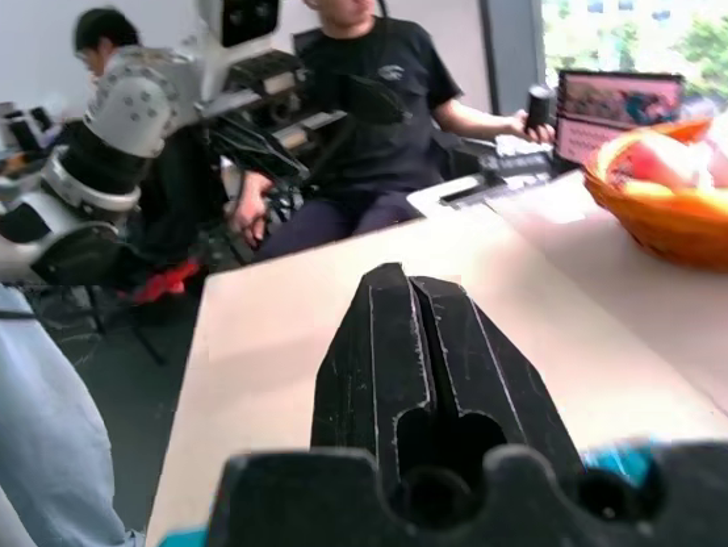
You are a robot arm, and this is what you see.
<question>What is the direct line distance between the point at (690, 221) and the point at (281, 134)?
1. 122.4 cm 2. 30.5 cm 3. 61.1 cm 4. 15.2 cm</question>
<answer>2</answer>
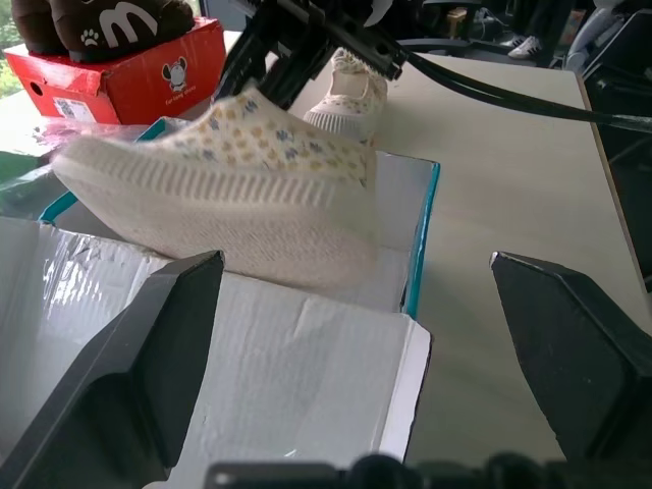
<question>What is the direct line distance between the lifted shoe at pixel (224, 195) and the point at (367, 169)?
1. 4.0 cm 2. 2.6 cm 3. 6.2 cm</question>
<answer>3</answer>
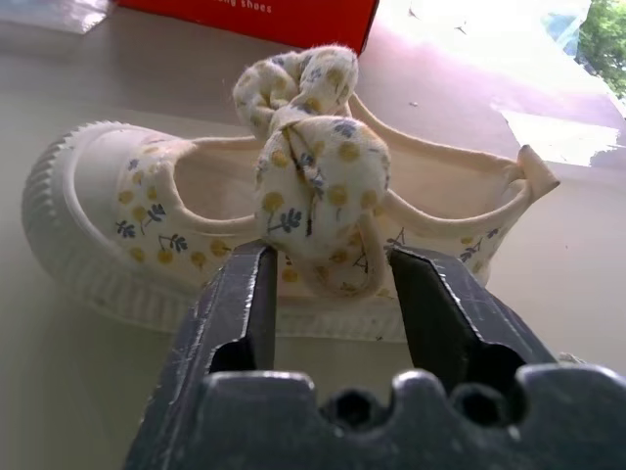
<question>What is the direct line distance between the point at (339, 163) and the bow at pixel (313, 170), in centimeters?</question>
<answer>0.7 cm.</answer>
